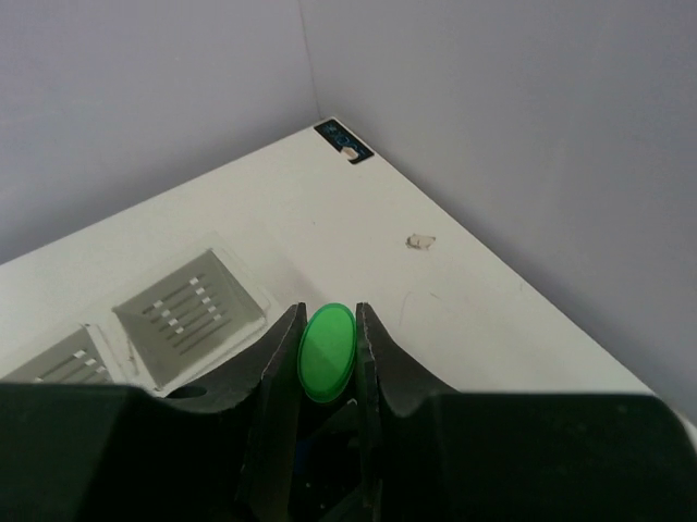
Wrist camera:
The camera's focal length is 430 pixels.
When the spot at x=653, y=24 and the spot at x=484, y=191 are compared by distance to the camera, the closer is the spot at x=653, y=24.
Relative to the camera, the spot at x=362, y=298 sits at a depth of 17 inches.
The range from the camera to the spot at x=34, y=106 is 18 inches.
